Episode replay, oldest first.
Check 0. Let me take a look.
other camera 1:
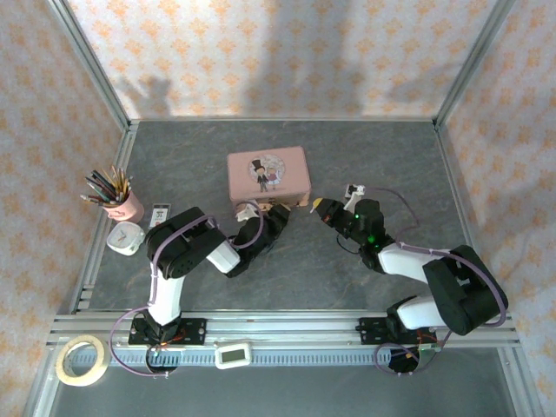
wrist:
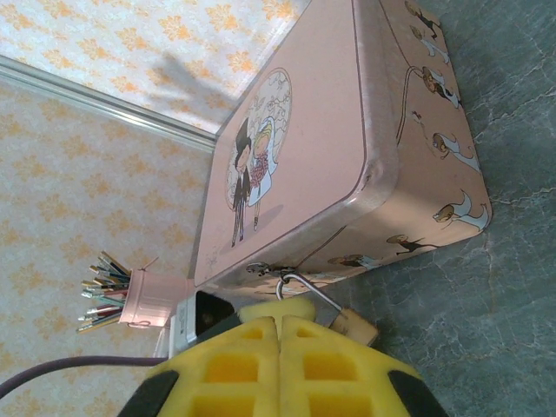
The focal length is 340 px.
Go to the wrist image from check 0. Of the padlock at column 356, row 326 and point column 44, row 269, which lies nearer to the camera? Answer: The padlock at column 356, row 326.
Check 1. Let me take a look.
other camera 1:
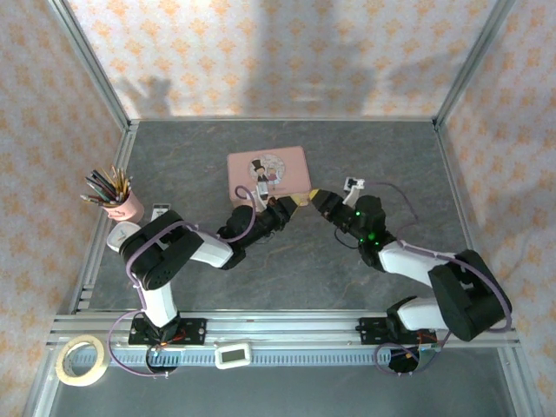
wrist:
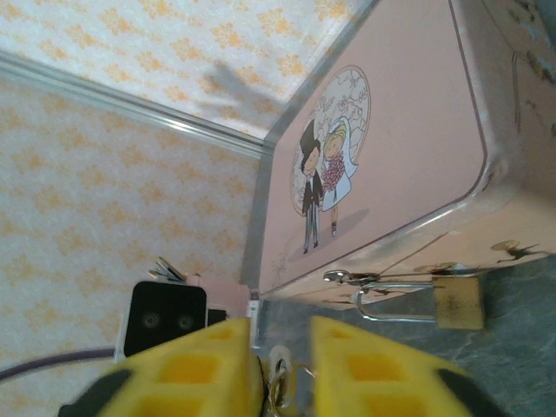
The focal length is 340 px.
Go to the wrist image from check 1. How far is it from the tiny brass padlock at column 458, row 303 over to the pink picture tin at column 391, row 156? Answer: 95 mm.
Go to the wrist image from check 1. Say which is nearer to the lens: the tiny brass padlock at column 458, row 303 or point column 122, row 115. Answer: The tiny brass padlock at column 458, row 303.
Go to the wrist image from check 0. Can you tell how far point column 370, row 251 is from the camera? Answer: 202 mm.
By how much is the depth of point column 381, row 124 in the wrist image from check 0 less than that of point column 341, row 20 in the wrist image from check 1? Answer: 371 mm.
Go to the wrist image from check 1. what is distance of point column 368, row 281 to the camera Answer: 219 mm.
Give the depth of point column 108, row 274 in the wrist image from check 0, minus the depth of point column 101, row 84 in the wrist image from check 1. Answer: -199 mm.
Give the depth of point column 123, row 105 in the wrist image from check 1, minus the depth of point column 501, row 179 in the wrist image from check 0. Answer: 592 mm.
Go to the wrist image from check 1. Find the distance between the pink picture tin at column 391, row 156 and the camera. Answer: 179 mm.
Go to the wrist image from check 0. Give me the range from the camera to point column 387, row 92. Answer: 160 mm.
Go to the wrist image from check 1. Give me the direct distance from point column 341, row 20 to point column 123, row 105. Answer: 518 mm.
